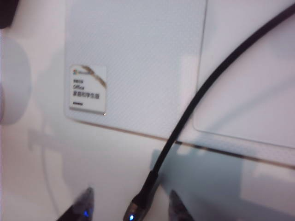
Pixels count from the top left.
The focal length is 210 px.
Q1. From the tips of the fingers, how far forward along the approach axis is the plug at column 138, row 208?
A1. 0.6 inches ahead.

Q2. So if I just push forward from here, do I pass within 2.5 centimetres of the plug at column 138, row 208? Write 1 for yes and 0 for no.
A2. 0

